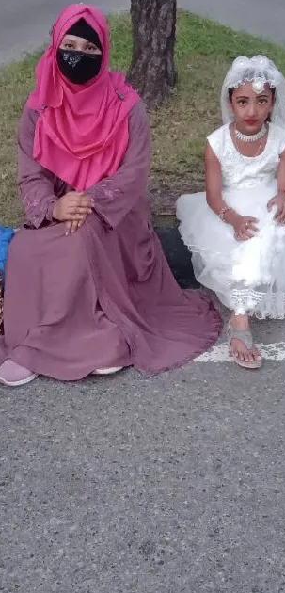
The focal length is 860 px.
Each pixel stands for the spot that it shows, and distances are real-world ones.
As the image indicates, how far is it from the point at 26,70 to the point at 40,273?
4601 millimetres

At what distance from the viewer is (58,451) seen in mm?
2823

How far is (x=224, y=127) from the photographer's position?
3788mm

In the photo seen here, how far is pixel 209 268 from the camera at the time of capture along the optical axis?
12.3 feet

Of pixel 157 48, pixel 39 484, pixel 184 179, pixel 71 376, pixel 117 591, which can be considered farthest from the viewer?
pixel 157 48

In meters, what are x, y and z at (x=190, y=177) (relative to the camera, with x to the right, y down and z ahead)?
(0.29, -0.71, 5.12)

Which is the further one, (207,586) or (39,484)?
(39,484)

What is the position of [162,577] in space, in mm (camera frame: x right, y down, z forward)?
(53, 751, 2279)

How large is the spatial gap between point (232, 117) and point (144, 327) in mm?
1036

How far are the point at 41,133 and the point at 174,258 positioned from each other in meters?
1.02

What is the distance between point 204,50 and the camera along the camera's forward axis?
7769mm

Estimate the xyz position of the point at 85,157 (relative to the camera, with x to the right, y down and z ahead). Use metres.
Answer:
(-0.24, -0.58, 3.57)

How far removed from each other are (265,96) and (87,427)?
1633mm

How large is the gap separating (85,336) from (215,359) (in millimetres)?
535

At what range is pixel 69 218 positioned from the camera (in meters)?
3.33

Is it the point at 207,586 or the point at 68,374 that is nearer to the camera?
the point at 207,586

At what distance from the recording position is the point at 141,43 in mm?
6276

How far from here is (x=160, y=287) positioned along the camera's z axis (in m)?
3.83

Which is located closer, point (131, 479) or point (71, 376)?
point (131, 479)

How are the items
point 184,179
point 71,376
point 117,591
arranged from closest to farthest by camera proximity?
point 117,591
point 71,376
point 184,179

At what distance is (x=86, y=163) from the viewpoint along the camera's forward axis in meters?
3.59

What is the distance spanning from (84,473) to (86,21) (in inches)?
70.7

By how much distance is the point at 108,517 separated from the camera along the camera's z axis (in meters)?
2.51
